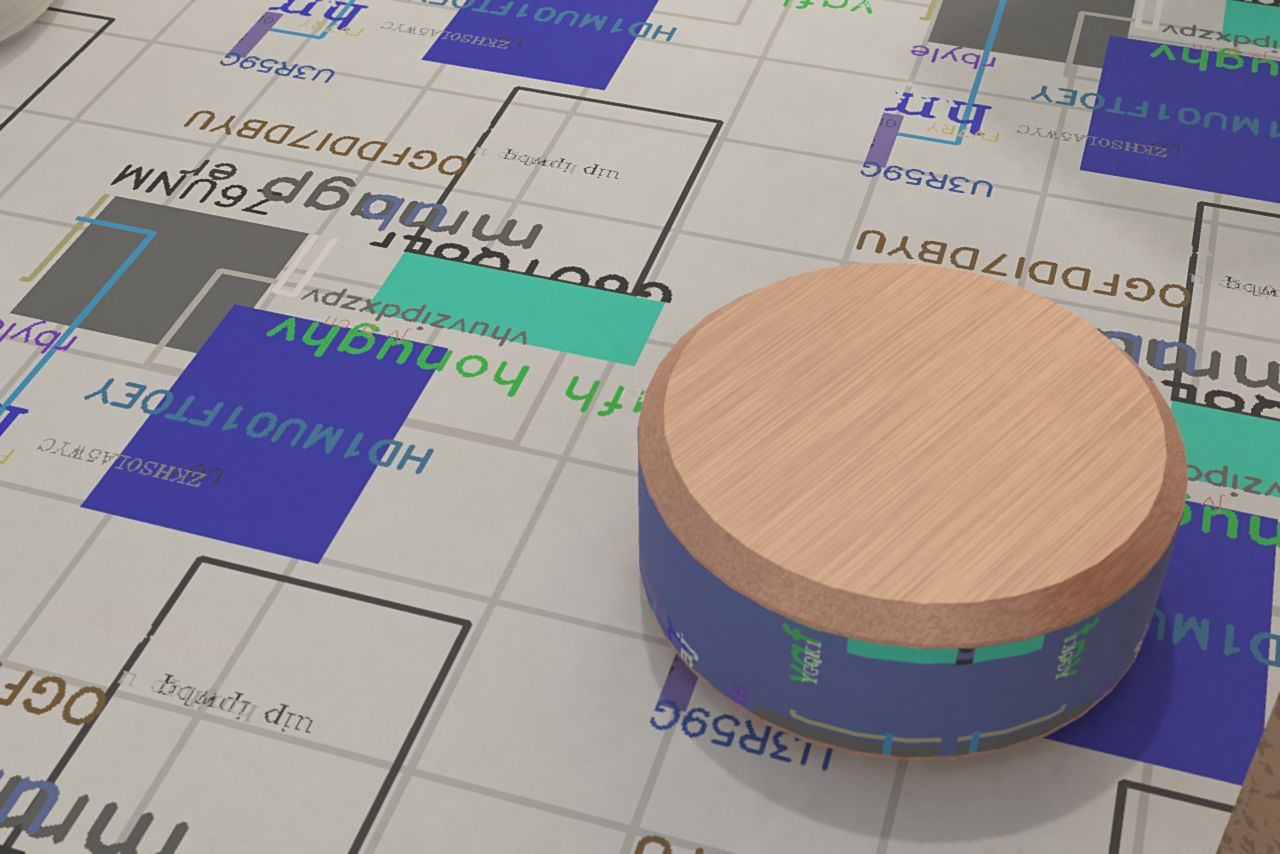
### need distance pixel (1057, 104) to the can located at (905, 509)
That's roughly 17.5 cm.

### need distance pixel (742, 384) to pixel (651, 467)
That's roughly 2.2 cm.

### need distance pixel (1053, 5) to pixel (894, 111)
That's roughly 6.5 cm.

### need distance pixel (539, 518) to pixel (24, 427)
That's roughly 9.9 cm.

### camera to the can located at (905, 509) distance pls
25.5 cm from the camera.

